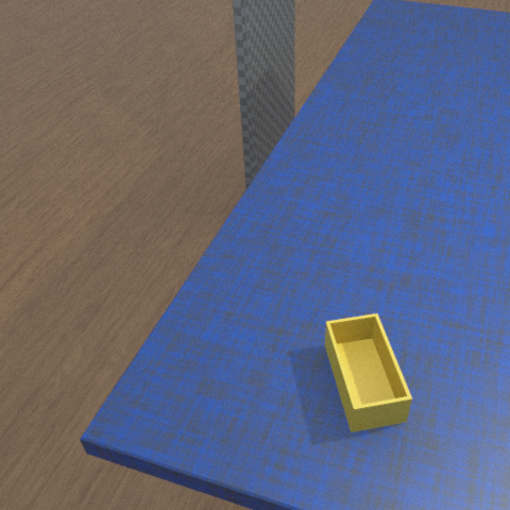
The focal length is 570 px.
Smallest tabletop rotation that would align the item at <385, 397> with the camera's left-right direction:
82°
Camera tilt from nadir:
48°
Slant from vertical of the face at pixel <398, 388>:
2°
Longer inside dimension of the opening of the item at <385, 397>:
9.5 centimeters
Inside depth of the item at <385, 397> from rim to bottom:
3.4 centimeters
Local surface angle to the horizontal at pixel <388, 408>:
89°
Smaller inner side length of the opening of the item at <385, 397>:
4.6 centimeters
